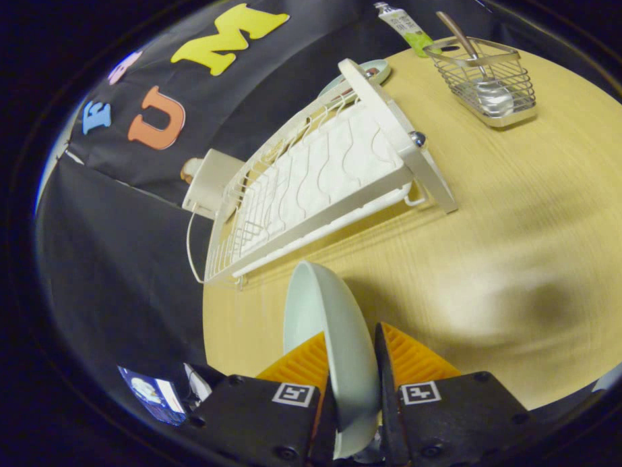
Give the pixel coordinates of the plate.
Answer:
[326, 330]

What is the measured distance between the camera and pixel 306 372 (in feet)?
0.269

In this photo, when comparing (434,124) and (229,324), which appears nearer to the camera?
(434,124)

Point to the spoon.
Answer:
(484, 80)

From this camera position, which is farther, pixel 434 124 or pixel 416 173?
pixel 434 124

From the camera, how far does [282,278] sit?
29.6 cm

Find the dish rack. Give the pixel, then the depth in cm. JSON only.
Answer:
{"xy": [319, 181], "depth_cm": 29.0}

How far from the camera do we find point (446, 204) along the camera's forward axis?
134 millimetres

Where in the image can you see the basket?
(508, 94)

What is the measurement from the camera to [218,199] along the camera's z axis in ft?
1.811

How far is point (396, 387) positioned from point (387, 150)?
0.803ft

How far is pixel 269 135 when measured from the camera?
0.745 metres

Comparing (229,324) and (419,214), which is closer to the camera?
(419,214)

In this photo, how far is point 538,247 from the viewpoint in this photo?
0.082m

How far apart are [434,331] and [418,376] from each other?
0.069 meters

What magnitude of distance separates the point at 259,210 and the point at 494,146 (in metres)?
0.391

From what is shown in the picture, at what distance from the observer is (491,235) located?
0.114 metres

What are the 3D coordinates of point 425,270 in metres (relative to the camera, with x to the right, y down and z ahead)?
(0.085, 0.033, 0.145)

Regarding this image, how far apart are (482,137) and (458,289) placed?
16.4 cm

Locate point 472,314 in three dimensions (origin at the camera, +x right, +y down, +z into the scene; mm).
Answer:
(105, 63, 106)

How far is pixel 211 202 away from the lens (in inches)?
21.77
